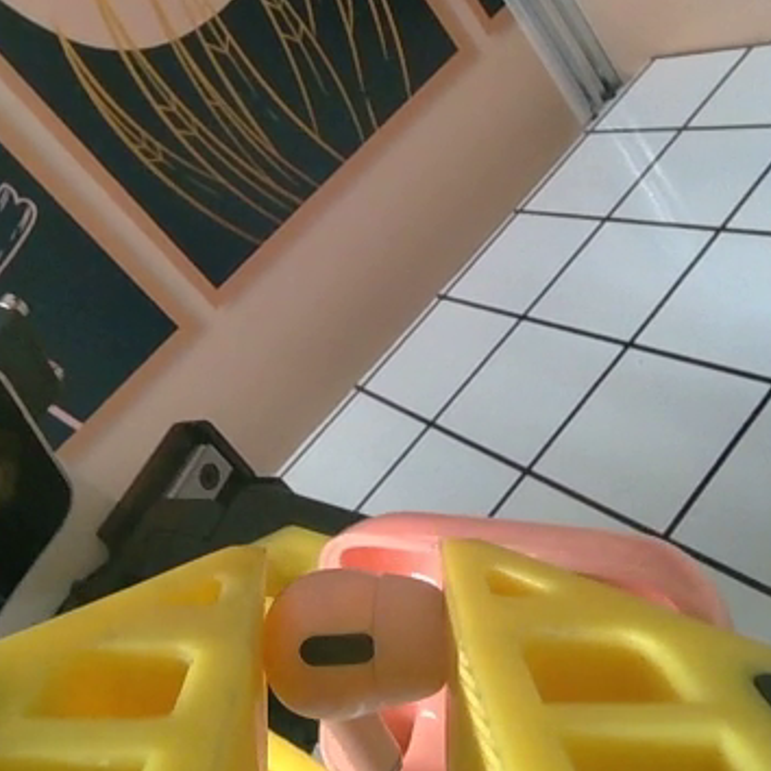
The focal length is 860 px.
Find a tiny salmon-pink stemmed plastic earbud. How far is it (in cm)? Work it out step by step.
Pixel: (356, 637)
Edges: (319, 717), (394, 575)
Apparent size = sqrt((394 - 319)^2 + (717 - 575)^2) = 161 px
Actual size ≈ 1.6 cm
Distance from the camera = focal length * actual size / apparent size = 860 * 1.6 / 161 = 8.5 cm
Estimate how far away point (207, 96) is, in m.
0.680
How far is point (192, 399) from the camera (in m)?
0.696
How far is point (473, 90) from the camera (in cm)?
78.6
